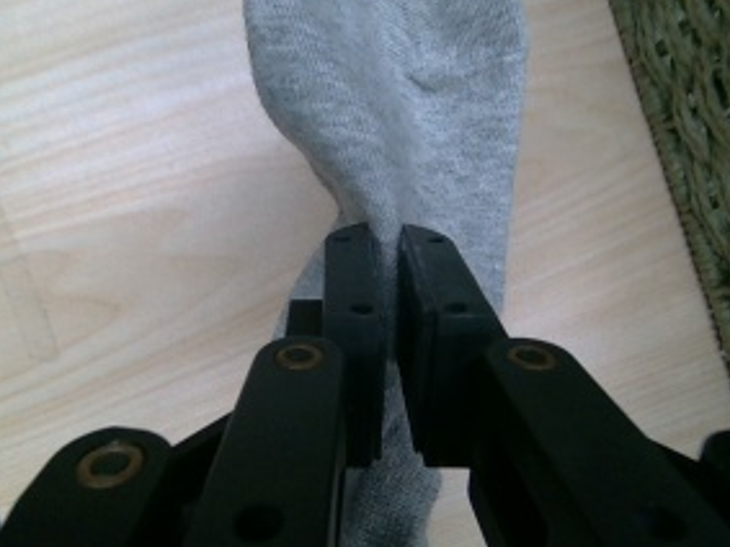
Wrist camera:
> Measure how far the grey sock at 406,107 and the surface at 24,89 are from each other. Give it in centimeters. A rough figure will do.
12 cm
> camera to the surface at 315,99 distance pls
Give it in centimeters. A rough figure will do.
10 cm
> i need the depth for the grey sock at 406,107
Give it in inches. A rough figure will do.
6 in
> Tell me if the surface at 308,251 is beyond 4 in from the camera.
yes
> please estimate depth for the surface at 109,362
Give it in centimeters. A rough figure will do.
18 cm
